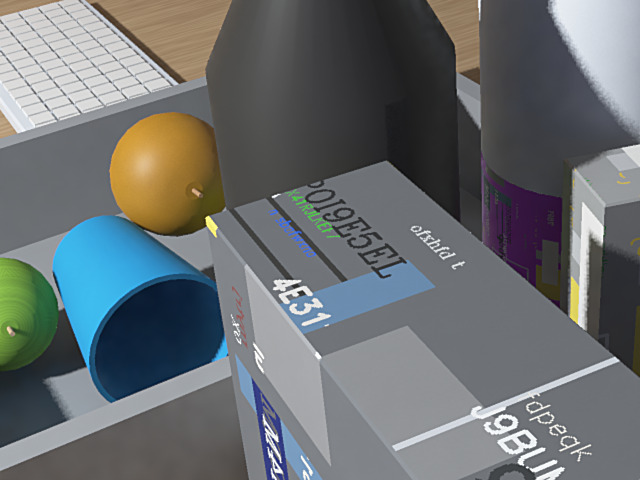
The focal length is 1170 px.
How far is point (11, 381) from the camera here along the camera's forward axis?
64.7 centimetres

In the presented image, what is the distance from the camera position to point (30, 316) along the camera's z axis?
617mm

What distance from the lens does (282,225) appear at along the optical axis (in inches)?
13.50

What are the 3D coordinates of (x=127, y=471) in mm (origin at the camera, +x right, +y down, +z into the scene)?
(-84, 101, 514)

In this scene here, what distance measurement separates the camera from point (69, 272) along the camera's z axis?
62.3cm

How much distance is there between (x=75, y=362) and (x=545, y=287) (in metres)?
0.286

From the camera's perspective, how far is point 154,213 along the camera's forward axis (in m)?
0.648

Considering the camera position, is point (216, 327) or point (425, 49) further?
point (216, 327)

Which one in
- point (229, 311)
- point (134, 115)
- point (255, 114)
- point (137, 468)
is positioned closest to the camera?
point (229, 311)

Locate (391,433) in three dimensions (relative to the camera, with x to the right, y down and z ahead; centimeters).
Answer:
(1.6, 4.3, 26.4)

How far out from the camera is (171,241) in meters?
0.755

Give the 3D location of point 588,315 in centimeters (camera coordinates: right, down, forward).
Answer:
(10.1, 2.8, 44.3)

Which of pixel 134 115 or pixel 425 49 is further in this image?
pixel 134 115

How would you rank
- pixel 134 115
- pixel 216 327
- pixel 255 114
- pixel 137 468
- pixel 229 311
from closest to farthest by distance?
pixel 229 311, pixel 255 114, pixel 137 468, pixel 216 327, pixel 134 115

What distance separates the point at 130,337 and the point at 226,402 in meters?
0.145

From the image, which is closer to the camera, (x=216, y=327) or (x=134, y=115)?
(x=216, y=327)

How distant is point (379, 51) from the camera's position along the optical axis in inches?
14.85

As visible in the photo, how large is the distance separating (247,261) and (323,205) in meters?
0.035

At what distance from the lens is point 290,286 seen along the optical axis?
0.316 metres

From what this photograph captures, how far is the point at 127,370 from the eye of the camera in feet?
2.063

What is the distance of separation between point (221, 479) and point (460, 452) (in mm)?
304

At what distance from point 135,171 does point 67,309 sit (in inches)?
3.30

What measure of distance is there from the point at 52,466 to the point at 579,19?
0.914 feet
